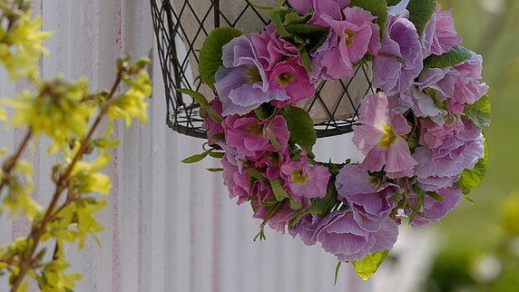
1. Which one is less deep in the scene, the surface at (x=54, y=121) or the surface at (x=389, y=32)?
surface at (x=54, y=121)
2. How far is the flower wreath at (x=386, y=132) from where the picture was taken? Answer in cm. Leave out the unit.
100.4
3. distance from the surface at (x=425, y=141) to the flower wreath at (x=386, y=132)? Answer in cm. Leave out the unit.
2.3
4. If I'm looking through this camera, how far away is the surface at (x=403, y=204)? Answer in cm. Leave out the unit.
101.7
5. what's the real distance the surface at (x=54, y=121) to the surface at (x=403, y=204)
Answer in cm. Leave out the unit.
25.1
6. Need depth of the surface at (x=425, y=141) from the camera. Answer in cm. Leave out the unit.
101.1
